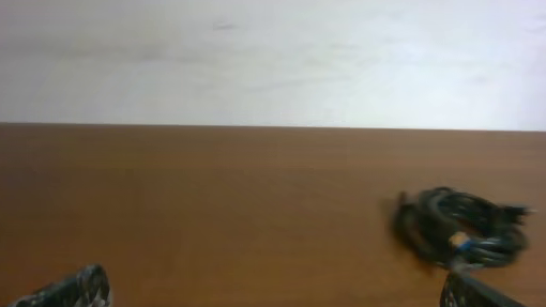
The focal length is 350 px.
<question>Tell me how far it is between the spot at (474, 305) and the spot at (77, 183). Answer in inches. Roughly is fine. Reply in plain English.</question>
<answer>The distance from the spot at (474, 305) to the spot at (77, 183) is 19 in.</answer>
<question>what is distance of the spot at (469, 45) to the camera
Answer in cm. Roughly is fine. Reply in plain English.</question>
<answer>The camera is separated from the spot at (469, 45) by 58 cm.</answer>
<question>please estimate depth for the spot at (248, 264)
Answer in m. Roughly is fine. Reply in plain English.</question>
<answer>In camera coordinates, the spot at (248, 264) has a depth of 0.34 m.</answer>
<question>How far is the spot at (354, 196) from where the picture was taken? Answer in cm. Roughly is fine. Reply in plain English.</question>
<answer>The distance from the camera to the spot at (354, 196) is 45 cm.</answer>
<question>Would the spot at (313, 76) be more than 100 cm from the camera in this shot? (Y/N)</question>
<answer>N</answer>
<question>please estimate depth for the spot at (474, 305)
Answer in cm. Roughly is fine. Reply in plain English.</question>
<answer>The spot at (474, 305) sits 8 cm from the camera.</answer>
